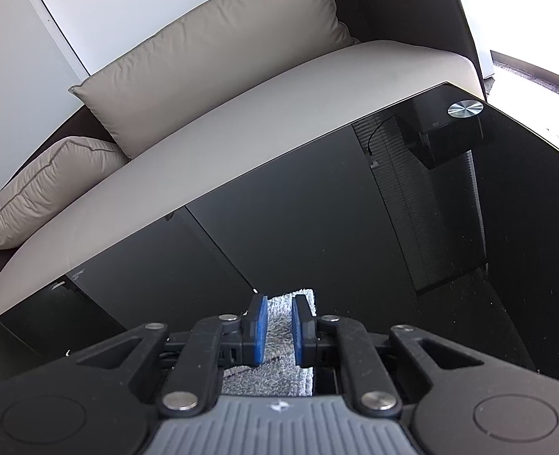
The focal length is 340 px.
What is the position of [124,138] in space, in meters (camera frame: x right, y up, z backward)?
(-0.579, 0.330, -1.138)

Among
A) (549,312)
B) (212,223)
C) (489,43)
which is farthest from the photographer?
(489,43)

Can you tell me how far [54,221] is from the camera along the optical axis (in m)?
1.100

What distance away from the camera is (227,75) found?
0.993m

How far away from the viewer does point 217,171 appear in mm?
595

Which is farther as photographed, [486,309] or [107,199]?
[107,199]

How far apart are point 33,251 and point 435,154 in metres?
1.260

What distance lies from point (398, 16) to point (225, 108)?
554 mm

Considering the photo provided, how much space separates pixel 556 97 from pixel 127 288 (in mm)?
1457

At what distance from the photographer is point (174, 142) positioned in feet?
3.071

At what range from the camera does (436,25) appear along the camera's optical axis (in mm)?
559

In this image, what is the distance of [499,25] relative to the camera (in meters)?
1.039

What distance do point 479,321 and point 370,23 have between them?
111.2 cm

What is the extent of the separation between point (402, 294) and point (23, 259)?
4.324ft

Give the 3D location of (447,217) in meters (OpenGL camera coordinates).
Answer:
(0.112, 0.006, -0.206)

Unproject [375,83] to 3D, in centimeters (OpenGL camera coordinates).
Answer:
(18.0, 27.0, -57.6)

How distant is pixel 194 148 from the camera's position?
0.772 meters

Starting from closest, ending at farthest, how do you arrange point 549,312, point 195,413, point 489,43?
point 195,413
point 549,312
point 489,43

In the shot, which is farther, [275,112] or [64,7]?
[64,7]

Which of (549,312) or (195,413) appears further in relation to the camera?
(549,312)

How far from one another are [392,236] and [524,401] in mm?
178

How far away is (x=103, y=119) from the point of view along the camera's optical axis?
1.083 metres

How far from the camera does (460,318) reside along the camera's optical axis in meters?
0.152
